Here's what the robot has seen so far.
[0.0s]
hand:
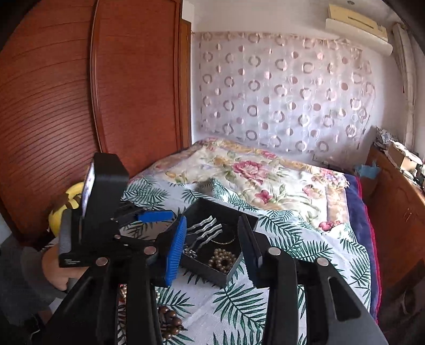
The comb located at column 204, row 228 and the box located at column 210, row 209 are 1.7 in apart.
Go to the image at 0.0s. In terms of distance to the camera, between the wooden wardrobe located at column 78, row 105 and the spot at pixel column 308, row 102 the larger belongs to the spot at pixel column 308, row 102.
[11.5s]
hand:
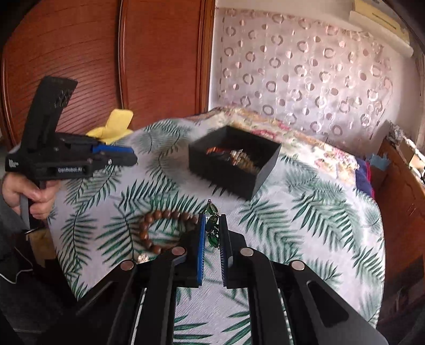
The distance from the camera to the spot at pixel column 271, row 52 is 59.6 in.
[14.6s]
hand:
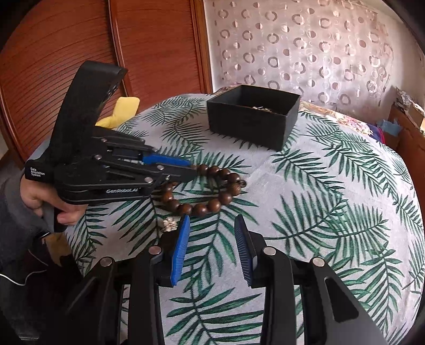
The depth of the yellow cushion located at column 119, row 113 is 22.5 in.
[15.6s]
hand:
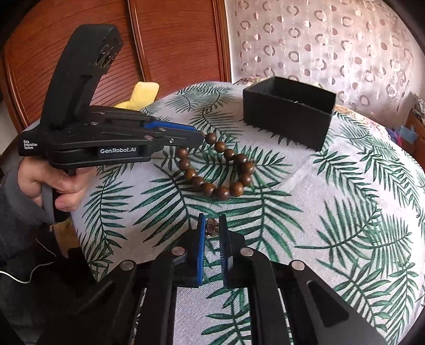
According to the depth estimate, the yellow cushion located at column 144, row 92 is 22.0 in from the camera.
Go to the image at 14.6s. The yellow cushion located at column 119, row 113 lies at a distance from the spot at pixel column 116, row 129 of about 10.9 in.
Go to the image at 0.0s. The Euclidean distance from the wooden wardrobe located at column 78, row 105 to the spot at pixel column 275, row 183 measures 48.9 in.
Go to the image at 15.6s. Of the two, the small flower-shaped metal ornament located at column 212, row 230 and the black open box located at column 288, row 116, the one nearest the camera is the small flower-shaped metal ornament.
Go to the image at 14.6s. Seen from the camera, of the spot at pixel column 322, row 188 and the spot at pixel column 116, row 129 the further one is the spot at pixel column 116, row 129.
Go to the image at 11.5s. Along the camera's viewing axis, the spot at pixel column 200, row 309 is 5.0 in out.
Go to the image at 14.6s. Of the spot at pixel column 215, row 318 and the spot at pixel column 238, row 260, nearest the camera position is the spot at pixel column 215, row 318.
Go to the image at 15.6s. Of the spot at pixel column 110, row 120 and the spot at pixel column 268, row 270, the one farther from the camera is the spot at pixel column 110, row 120.
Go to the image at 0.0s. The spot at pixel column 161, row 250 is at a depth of 3.0 in.
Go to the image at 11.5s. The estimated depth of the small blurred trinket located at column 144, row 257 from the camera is 6.4 in.
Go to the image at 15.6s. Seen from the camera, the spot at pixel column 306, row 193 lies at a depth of 5.8 in.
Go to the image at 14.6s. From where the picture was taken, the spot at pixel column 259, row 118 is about 8.2 in away.
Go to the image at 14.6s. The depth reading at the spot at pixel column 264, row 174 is 7.6 in.
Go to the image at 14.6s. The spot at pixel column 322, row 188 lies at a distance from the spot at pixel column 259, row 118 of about 4.8 in.
